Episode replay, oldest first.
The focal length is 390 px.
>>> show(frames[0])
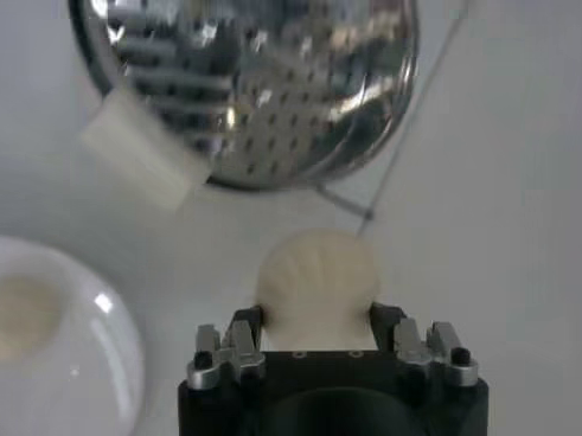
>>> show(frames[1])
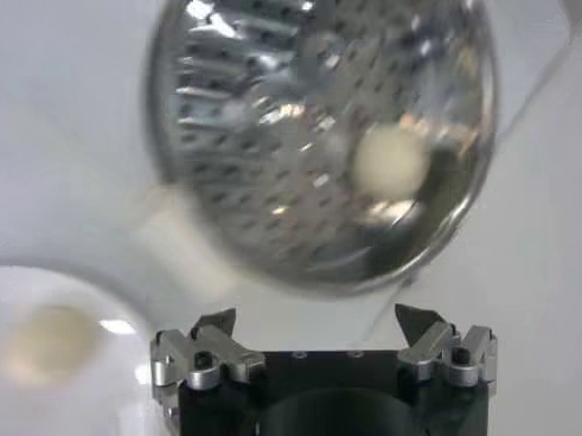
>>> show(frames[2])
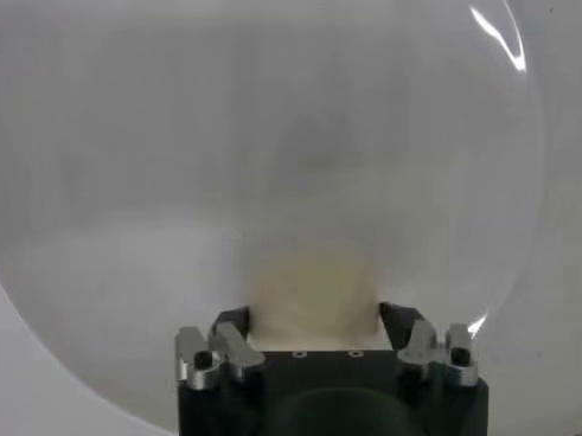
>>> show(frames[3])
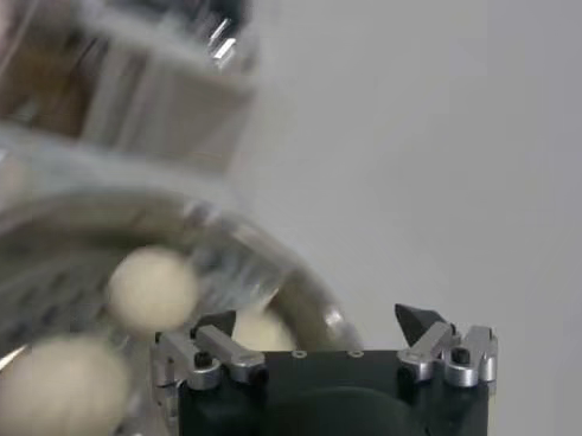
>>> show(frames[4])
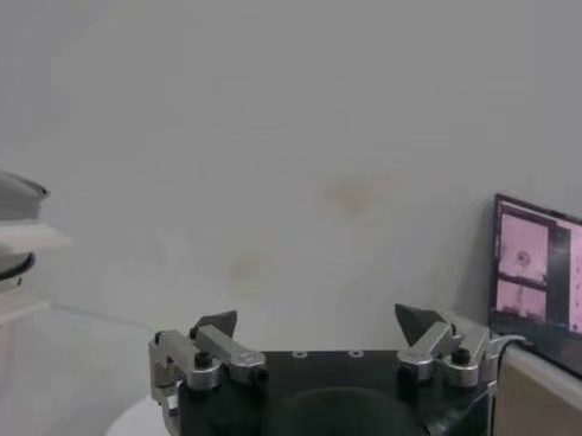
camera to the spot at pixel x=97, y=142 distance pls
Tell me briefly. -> The camera is 65.7 cm from the spot at pixel x=97, y=142.
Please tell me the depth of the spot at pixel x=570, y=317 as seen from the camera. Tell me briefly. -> Depth: 72.8 cm.
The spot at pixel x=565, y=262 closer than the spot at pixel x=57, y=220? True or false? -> False.
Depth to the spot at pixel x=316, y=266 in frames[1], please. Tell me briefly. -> Somewhere near 33.4 cm.
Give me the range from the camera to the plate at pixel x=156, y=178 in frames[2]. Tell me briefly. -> Somewhere near 21.5 cm.
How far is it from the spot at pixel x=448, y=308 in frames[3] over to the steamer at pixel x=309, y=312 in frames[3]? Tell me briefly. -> Estimated: 20.2 cm.
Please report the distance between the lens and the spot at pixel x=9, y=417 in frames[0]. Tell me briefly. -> Looks like 40.0 cm.
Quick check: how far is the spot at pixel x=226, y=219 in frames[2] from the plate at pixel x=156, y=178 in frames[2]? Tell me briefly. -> I get 4.4 cm.
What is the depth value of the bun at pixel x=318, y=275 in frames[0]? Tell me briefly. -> Depth: 23.7 cm.
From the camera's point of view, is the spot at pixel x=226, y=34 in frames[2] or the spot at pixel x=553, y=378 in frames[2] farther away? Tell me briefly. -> The spot at pixel x=553, y=378 in frames[2] is more distant.
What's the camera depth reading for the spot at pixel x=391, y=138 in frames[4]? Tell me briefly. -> Depth: 73.8 cm.
